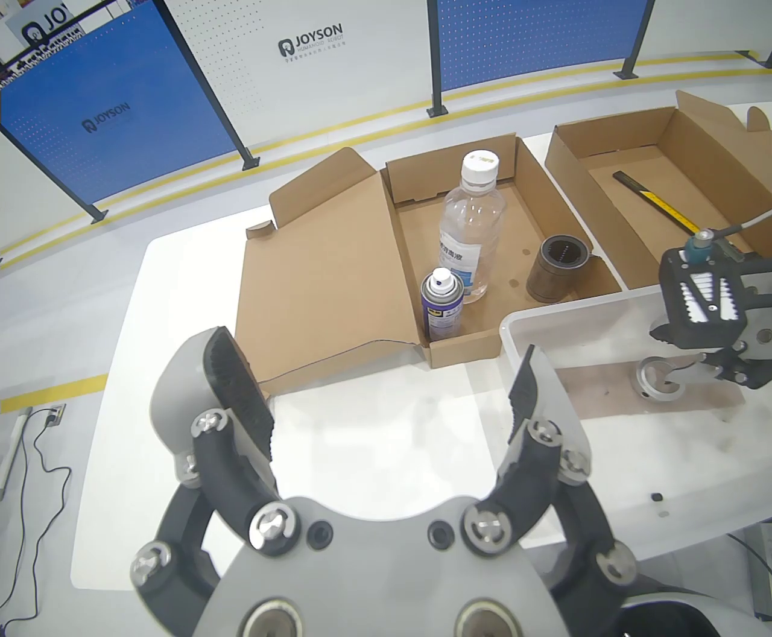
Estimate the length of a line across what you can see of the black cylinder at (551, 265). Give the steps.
Real span ≈ 4.9 cm
Opposite edges: (535, 258), (576, 278)
Span in pixels = √((576 - 535)² + (278 - 258)²) = 46 px
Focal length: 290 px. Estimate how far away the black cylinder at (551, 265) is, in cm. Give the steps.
Distance = focal length · real span / span in pixels = 290 · 4.9 / 46 = 30.9 cm
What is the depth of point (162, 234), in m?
2.06
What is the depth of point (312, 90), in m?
1.95
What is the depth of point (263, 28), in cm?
160.2
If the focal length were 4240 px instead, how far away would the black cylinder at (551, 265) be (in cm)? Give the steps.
Distance = focal length · real span / span in pixels = 4240 · 4.9 / 46 = 451.7 cm
